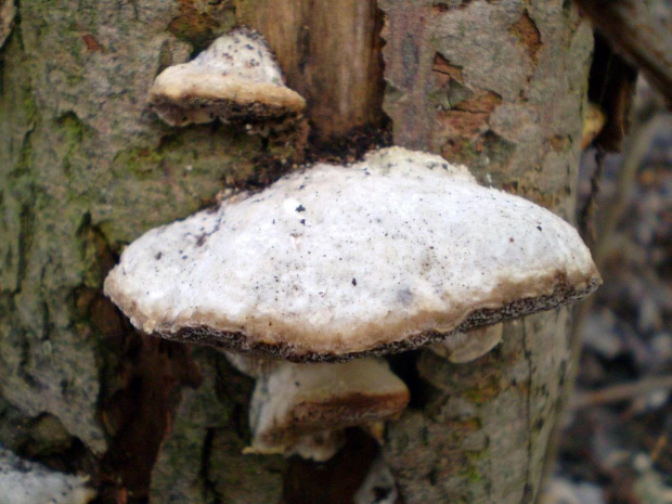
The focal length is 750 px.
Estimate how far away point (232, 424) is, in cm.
21.0
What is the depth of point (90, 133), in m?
0.194
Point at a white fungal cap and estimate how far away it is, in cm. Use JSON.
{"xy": [352, 260], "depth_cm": 15.3}
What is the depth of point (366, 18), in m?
0.187
